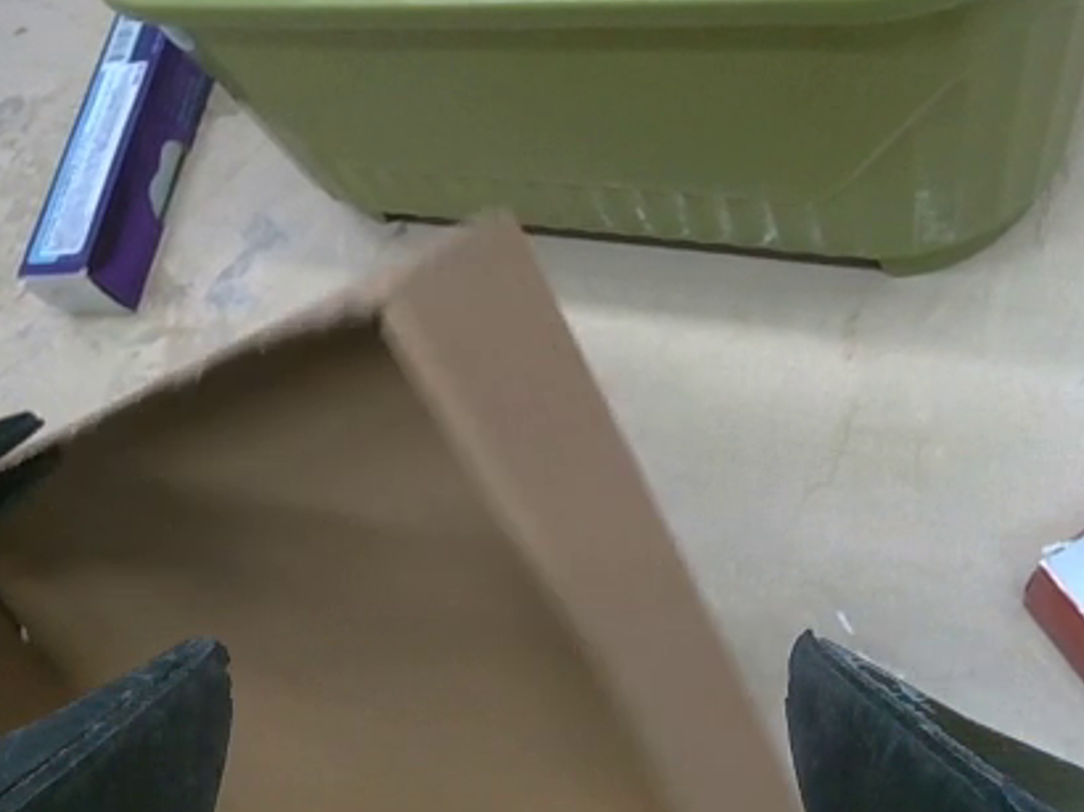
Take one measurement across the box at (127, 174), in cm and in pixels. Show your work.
Actual size ≈ 5.6 cm
Edge pixels: (65, 153), (170, 190)
Size in pixels = √((170 − 65)² + (190 − 153)²) = 111 px
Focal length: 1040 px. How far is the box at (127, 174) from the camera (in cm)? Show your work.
Depth = focal length × actual size / size in pixels = 1040 × 5.6 / 111 = 52.5 cm
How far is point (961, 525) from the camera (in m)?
0.366
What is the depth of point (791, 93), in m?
0.308
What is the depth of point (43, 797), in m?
0.091
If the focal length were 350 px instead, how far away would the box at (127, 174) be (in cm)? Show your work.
Depth = focal length × actual size / size in pixels = 350 × 5.6 / 111 = 17.7 cm
